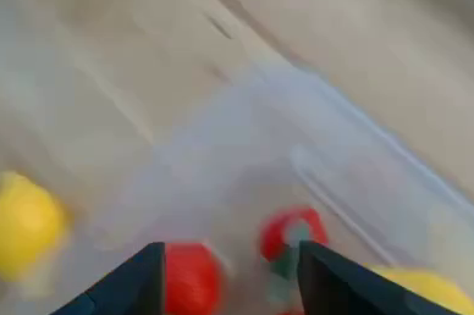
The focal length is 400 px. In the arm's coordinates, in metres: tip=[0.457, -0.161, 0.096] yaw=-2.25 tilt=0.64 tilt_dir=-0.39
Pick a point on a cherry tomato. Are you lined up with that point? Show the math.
Cherry tomato: pixel (193, 270)
Where the gripper would land if lowered vertically: (260, 273)
Error right in the picture ≈ -0.026 m
Error up in the picture ≈ -0.001 m
Picture right, in the arm's axes = (cos(yaw), sin(yaw)) = (cos(-2.25), sin(-2.25)) = (-0.628, -0.778)
Picture up, in the arm's axes = (-sin(yaw), cos(yaw)) = (0.778, -0.628)
Move = error right × picture right + error up × picture up = -0.026 × (-0.628, -0.778) + (-0.001) × (0.778, -0.628) = (0.016, 0.021) m
New position = tip + move = (0.457, -0.161) + (0.016, 0.021) = (0.473, -0.140) m
Length of the move = √(0.016² + 0.021²) = 0.026 m
Lined up (within 0.02 m)? 0.026 ≥ 0.02, so no
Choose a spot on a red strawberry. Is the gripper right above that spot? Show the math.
Red strawberry: pixel (274, 233)
Where the gripper would land if lowered vertically: (260, 273)
Error right in the picture ≈ 0.008 m
Error up in the picture ≈ 0.017 m
Picture right, in the arm's axes = (cos(yaw), sin(yaw)) = (cos(-2.25), sin(-2.25)) = (-0.628, -0.778)
Picture up, in the arm's axes = (-sin(yaw), cos(yaw)) = (0.778, -0.628)
Move = error right × picture right + error up × picture up = 0.008 × (-0.628, -0.778) + 0.017 × (0.778, -0.628) = (0.008, -0.017) m
New position = tip + move = (0.457, -0.161) + (0.008, -0.017) = (0.465, -0.178) m
Length of the move = √(0.008² + (-0.017)²) = 0.019 m
Lined up (within 0.02 m)? 0.019 < 0.02, so yes
